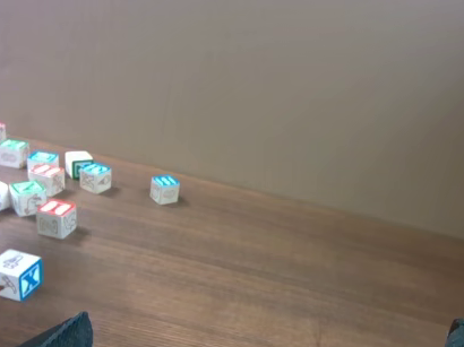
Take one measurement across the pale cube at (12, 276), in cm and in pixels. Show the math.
Actual size ~ 3.8 cm
Edges: (7, 297), (19, 252)
Size in the image = sqrt((19 - 7)**2 + (297 - 252)**2) = 47 px
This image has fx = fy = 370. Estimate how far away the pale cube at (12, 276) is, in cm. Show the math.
Depth = focal length * actual size / size in the image = 370 * 3.8 / 47 = 29.9 cm
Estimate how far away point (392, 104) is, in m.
0.57
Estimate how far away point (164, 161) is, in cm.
63.5
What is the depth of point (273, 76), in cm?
56.6
